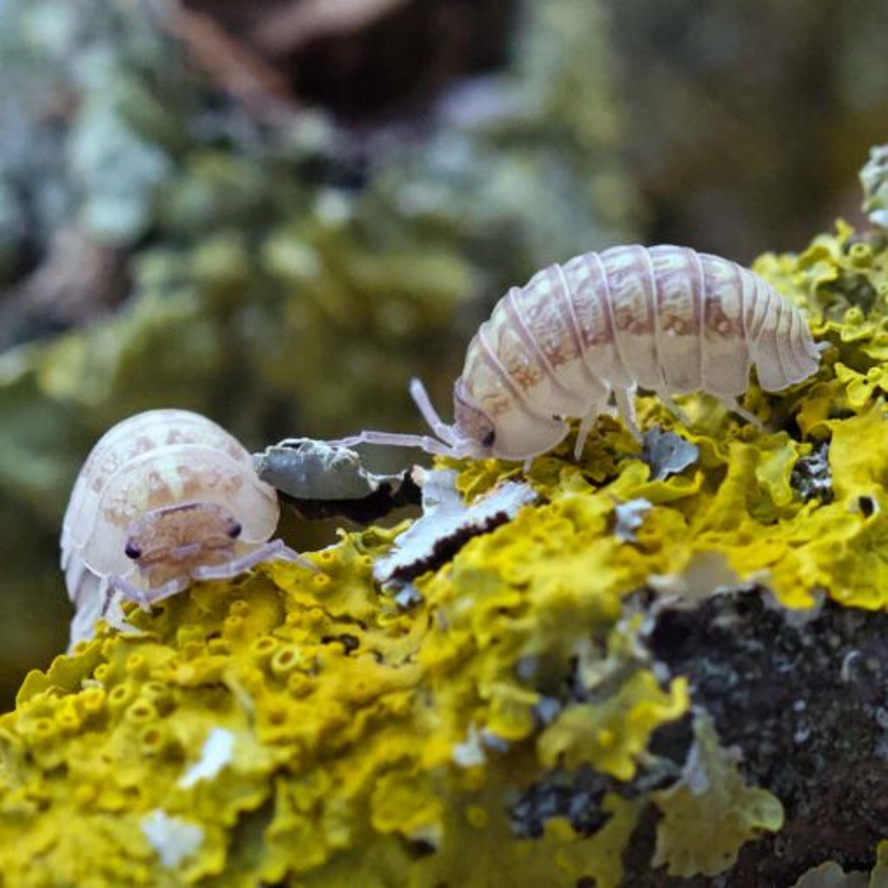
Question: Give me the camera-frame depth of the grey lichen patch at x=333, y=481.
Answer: about 5.2 centimetres

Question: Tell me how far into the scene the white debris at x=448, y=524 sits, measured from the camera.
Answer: about 4.8 centimetres

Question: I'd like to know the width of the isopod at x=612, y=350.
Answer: about 0.5 centimetres

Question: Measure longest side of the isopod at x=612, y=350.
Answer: about 1.3 centimetres

